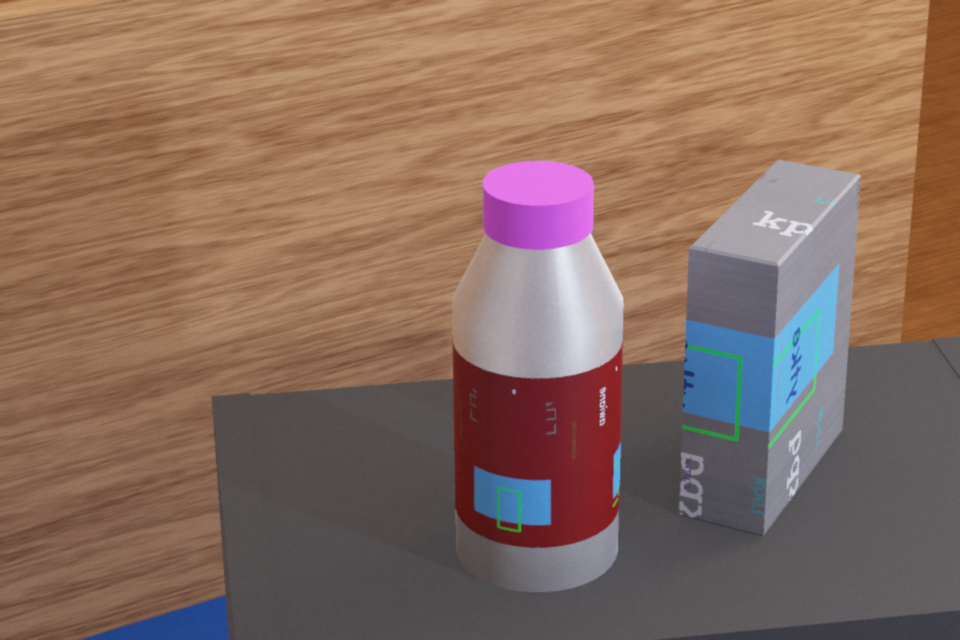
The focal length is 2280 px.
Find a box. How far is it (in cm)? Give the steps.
Position in the image: (767, 344)
Opposite edges: (751, 532), (778, 160)
Apparent size = sqrt((778 - 751)^2 + (532 - 160)^2) = 373 px
True size: about 11.4 cm
Distance = focal length * true size / apparent size = 2280 * 11.4 / 373 = 69.7 cm
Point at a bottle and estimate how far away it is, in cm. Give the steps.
Position in the image: (537, 387)
Opposite edges: (537, 161), (537, 591)
Apparent size = 591 - 161 = 430 px
True size: about 12.3 cm
Distance = focal length * true size / apparent size = 2280 * 12.3 / 430 = 65.2 cm
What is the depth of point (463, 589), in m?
0.653
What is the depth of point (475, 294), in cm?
62.2
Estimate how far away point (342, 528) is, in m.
0.682
